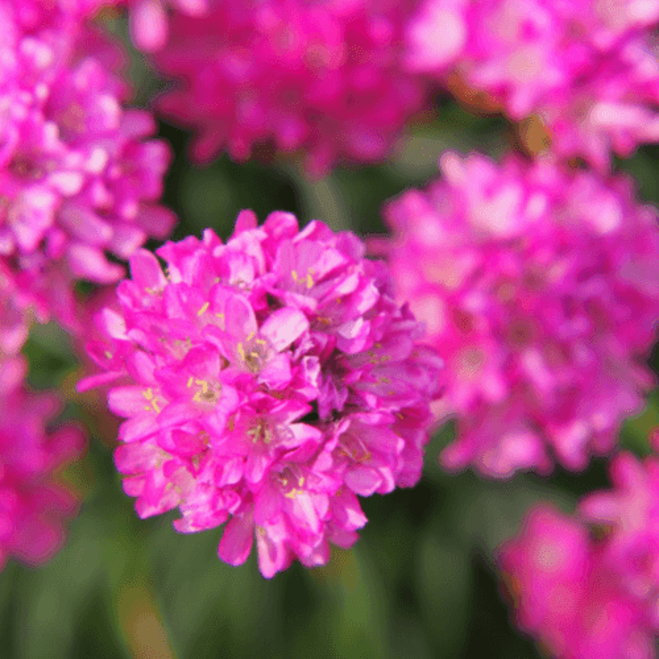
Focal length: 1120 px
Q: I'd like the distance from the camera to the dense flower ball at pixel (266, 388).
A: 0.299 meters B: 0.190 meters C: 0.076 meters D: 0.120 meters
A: C
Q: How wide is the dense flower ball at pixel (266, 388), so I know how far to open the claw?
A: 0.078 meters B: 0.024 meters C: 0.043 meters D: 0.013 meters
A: B
